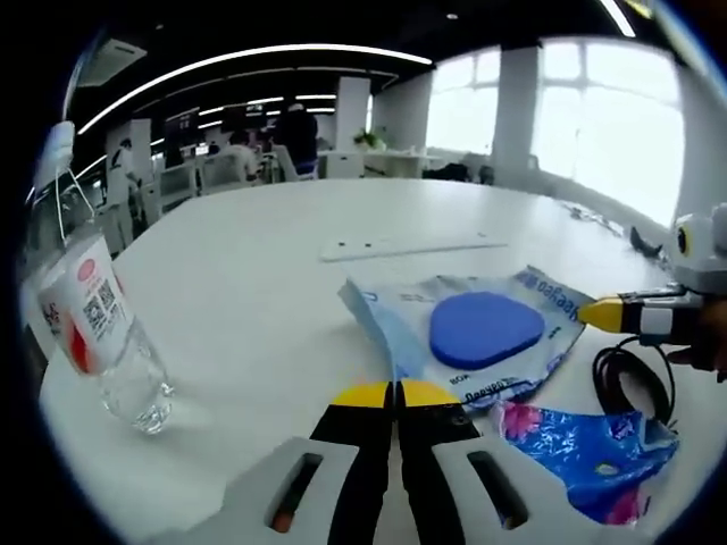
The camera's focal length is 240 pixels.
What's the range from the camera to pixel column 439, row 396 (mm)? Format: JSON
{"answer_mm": 92}

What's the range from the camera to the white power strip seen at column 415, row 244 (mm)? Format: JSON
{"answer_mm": 320}

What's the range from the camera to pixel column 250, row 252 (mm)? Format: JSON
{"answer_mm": 273}

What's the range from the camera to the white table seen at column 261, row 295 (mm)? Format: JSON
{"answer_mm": 202}

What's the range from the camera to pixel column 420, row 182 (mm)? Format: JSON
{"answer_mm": 804}

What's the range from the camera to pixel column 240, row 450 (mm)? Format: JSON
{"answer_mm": 86}

